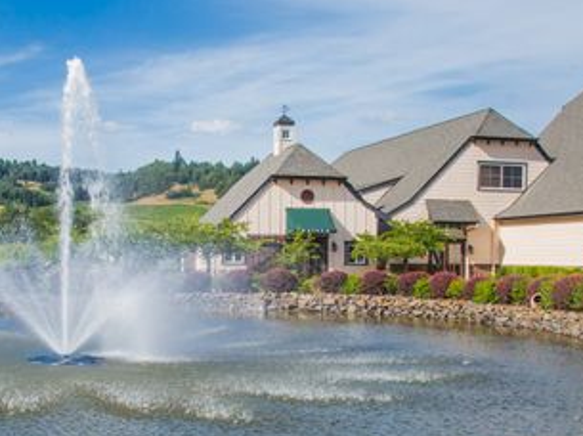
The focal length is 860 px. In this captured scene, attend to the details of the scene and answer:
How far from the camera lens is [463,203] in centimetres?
5478

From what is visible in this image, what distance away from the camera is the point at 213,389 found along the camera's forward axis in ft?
61.5

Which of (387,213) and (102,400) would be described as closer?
(102,400)

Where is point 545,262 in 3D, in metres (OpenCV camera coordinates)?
(13.62, 2.50, 48.22)

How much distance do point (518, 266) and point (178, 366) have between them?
29965 millimetres

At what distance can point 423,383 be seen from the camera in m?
20.6

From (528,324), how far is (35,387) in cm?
2295

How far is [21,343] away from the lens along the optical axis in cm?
2719

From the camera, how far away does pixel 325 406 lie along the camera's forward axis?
17.1 m

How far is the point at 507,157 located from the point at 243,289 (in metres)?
19.1

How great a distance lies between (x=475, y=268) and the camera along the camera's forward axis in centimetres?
5405

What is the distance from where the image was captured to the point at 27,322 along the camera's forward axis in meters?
31.6

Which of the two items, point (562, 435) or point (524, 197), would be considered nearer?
point (562, 435)

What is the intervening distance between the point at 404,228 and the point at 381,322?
531 inches

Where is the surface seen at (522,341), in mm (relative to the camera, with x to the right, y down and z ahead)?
(8027, 4355, 30956)

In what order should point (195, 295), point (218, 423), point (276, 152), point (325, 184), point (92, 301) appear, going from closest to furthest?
point (218, 423) → point (92, 301) → point (195, 295) → point (325, 184) → point (276, 152)

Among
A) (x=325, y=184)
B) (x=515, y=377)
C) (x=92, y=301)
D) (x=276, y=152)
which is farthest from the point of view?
(x=276, y=152)

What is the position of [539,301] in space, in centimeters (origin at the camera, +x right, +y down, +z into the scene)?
(1097, 376, 3960)

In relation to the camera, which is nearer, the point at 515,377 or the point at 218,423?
the point at 218,423

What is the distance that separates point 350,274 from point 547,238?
1066 cm

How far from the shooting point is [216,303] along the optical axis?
4595 centimetres

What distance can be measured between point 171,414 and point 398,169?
47.8 m

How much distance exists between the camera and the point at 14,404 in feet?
53.6
